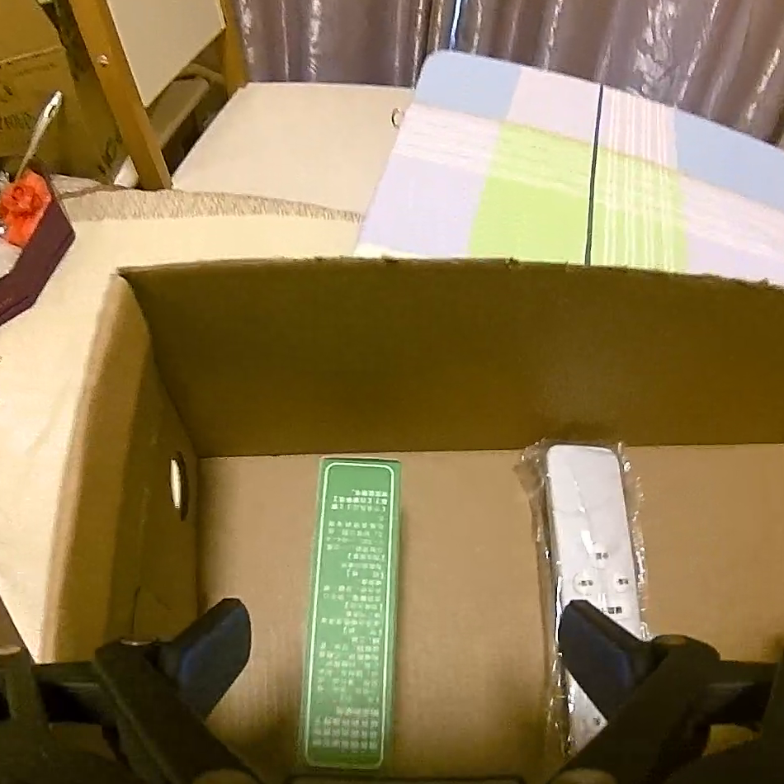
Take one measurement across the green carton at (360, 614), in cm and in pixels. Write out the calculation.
True span ≈ 3.2 cm
Edge pixels: (304, 612), (397, 616)
Span in the image = √((397 - 304)² + (616 - 612)²) = 93 px
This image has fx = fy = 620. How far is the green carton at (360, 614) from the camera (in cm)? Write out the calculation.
Distance from the camera = focal length × true span / span in the image = 620 × 3.2 / 93 = 21.3 cm
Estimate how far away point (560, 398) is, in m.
0.26
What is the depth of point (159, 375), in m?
0.21
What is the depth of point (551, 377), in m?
0.24
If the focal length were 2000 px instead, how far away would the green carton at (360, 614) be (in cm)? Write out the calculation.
Distance from the camera = focal length × true span / span in the image = 2000 × 3.2 / 93 = 68.8 cm
